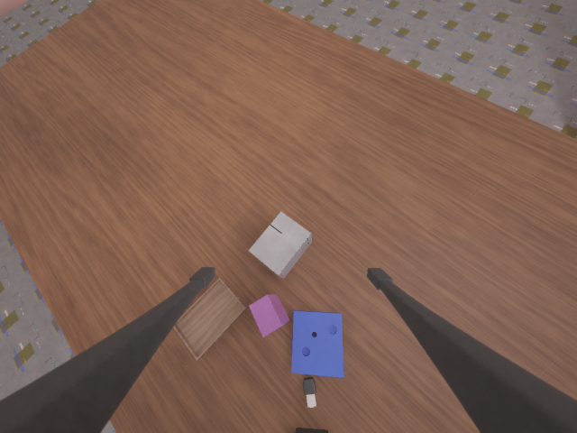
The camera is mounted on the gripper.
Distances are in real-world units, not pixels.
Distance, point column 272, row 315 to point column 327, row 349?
11.0 centimeters

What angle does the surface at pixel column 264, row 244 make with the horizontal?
0°

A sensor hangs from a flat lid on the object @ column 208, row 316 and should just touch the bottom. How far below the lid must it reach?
0.8 centimeters

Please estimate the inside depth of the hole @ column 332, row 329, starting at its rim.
0.6 centimeters

